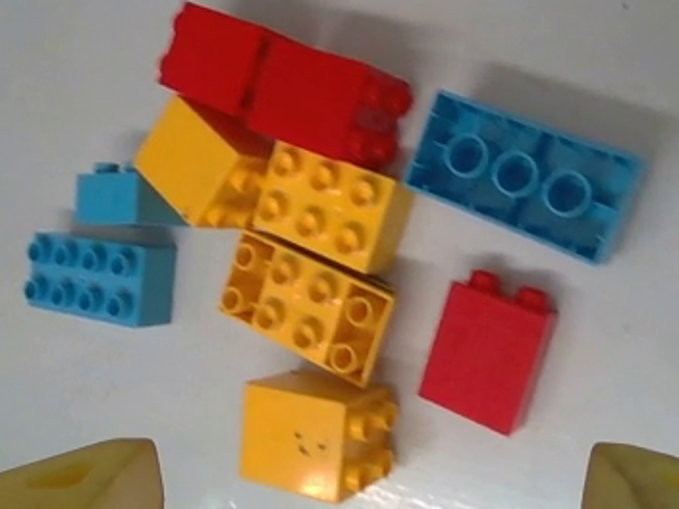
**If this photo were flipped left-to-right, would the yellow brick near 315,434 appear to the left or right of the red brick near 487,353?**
right

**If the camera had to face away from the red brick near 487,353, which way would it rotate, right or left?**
left

